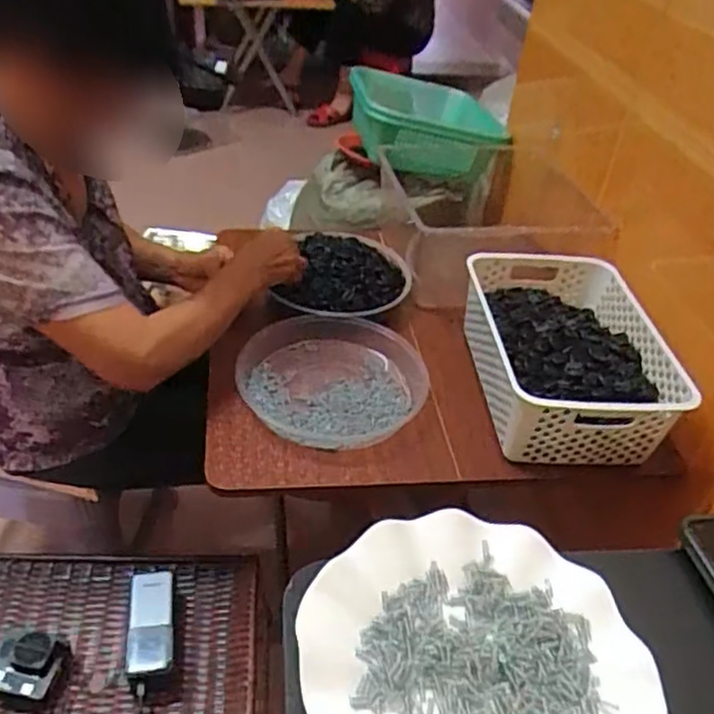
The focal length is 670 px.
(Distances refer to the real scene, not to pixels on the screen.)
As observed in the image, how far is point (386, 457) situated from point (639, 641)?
42.4 centimetres

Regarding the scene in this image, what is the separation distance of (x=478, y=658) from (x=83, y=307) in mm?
547

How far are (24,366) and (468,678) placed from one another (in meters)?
0.722

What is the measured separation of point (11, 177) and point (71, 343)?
18.2 centimetres

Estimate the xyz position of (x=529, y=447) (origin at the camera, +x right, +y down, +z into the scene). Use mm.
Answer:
(198, 105, 778)

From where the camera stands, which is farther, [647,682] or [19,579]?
[19,579]

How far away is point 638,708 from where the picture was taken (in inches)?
13.65

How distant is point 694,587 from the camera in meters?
0.441

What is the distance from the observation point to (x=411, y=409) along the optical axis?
2.756 ft

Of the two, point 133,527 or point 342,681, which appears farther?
point 133,527

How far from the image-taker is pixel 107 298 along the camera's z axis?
725 mm

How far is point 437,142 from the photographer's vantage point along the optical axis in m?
1.400

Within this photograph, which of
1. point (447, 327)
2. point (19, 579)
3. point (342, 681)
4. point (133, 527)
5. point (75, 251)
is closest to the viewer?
point (342, 681)

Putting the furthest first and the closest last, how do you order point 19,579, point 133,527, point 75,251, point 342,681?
point 133,527, point 19,579, point 75,251, point 342,681

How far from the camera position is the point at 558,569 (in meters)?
0.410

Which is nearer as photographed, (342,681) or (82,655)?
(342,681)

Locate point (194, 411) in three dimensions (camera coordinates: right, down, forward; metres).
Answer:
(-0.222, 0.075, 0.914)

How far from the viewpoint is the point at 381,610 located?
389 mm

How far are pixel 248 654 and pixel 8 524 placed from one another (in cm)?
49.1

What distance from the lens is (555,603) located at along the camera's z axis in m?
0.399

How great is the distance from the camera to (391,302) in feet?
3.153

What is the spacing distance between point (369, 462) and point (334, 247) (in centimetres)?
40.4

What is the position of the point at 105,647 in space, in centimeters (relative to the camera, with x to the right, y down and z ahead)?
(-30.4, 35.2, 79.3)
